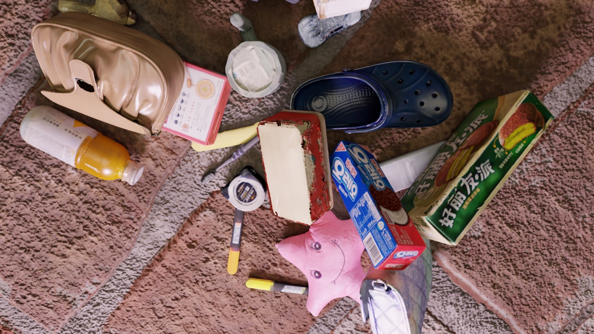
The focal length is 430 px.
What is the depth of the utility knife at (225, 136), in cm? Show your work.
Edge pixels: (192, 147), (257, 129)
Actual span parallel to the image plane ≈ 11.1 cm
Span in the image = √((257 − 192)² + (147 − 129)²) = 67 px
Depth = focal length × actual span / span in the image = 430 × 11.1 / 67 = 71.2 cm
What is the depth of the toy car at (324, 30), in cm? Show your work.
Edge pixels: (304, 44), (360, 11)
Actual span parallel to the image plane ≈ 9.9 cm
Span in the image = √((360 − 304)² + (44 − 11)²) = 65 px
Depth = focal length × actual span / span in the image = 430 × 9.9 / 65 = 65.5 cm
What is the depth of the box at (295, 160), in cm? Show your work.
Edge pixels: (288, 110), (302, 224)
Actual span parallel to the image plane ≈ 17.6 cm
Span in the image = √((302 − 288)² + (224 − 110)²) = 115 px
Depth = focal length × actual span / span in the image = 430 × 17.6 / 115 = 65.8 cm
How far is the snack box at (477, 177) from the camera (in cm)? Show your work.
Edge pixels: (529, 91), (420, 233)
Actual span parallel to the image plane ≈ 26.3 cm
Span in the image = √((529 − 420)² + (233 − 91)²) = 179 px
Depth = focal length × actual span / span in the image = 430 × 26.3 / 179 = 63.2 cm
